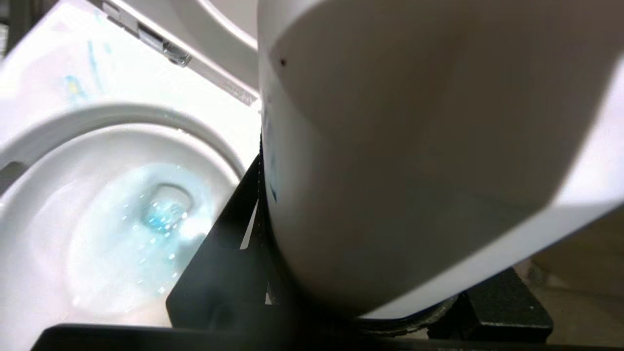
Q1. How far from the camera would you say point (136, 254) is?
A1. About 493 mm from the camera.

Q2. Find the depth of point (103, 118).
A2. It's 365 mm away.

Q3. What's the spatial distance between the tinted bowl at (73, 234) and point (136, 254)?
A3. About 90 mm apart.

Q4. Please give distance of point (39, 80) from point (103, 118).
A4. Best guess: 69 mm.

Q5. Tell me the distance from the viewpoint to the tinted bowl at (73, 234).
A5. Close to 437 mm.

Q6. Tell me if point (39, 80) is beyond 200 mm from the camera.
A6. yep

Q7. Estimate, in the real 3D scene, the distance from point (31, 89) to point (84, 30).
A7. Close to 90 mm.

